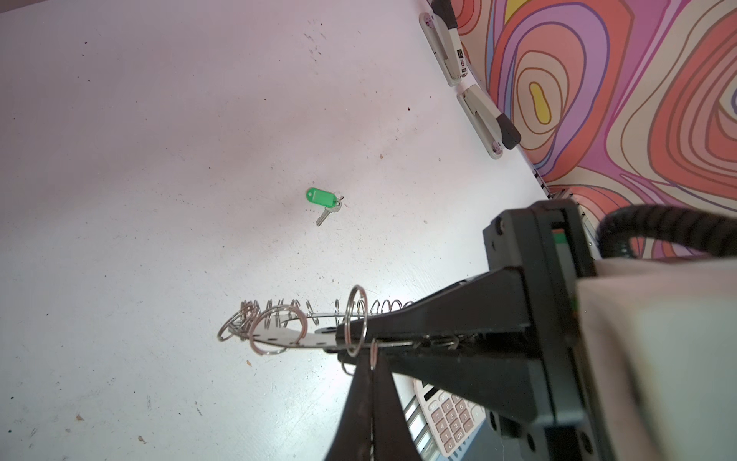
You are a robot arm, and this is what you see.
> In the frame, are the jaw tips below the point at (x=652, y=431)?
no
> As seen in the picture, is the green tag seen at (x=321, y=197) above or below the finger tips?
above
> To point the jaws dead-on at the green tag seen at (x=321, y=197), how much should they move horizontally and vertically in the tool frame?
left by 3.0 inches / down by 2.2 inches
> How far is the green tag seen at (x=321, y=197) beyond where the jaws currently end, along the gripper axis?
roughly 12.6 inches
